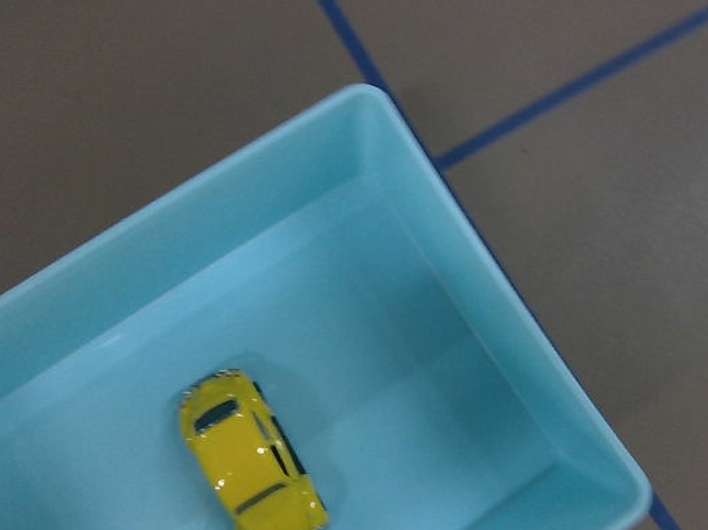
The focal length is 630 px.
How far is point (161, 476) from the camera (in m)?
0.37
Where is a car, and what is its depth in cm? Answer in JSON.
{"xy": [254, 471], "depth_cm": 34.4}
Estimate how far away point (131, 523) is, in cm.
36.4
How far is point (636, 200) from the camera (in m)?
0.41
